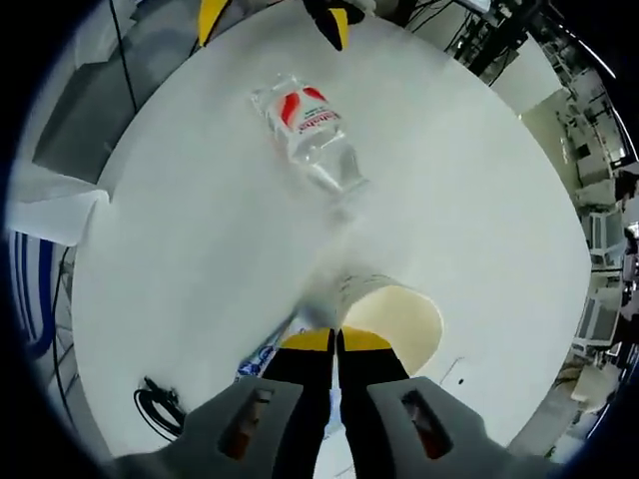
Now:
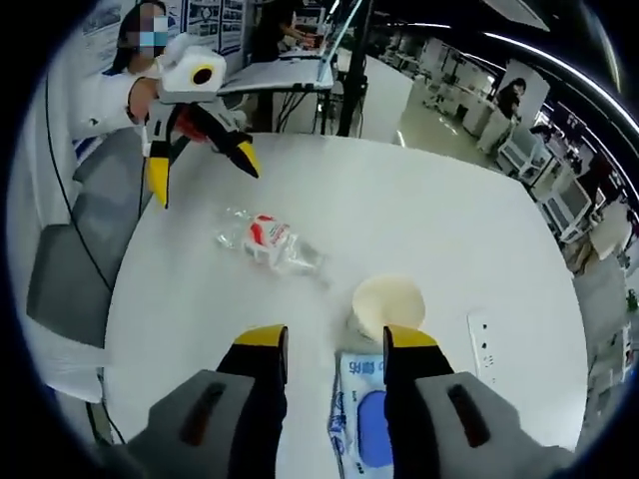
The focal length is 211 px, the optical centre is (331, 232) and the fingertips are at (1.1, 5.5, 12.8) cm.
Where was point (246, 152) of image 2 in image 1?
[337, 19]
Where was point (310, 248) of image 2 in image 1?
[352, 162]
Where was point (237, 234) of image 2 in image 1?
[268, 97]
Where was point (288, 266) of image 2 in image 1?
[307, 168]
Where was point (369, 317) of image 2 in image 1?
[358, 314]
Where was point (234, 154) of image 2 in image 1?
[321, 16]
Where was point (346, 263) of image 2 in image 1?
[381, 207]
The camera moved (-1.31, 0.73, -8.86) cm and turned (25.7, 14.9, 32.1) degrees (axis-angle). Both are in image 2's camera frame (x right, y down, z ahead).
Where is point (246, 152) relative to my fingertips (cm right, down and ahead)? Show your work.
In image 1: (337, 19)
Lens distortion: too large to triangulate
Estimated depth ≈ 24.4 cm
Right of the camera ≈ -11.1 cm
Down from the camera ≈ -10.4 cm
From the fingertips = (right, down, depth) − fingertips = (-11.1, -10.4, 24.4) − (1.1, 5.5, 12.8) = (-12.2, -15.9, 11.6) cm
Between the fingers? no
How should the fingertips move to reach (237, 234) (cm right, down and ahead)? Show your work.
In image 1: (268, 97)
Lens distortion: too large to triangulate
Estimated depth ≈ 24.4 cm
Right of the camera ≈ -11.7 cm
Down from the camera ≈ 0.3 cm
From the fingertips = (right, down, depth) − fingertips = (-11.7, 0.3, 24.4) − (1.1, 5.5, 12.8) = (-12.8, -5.2, 11.6) cm
Between the fingers? no
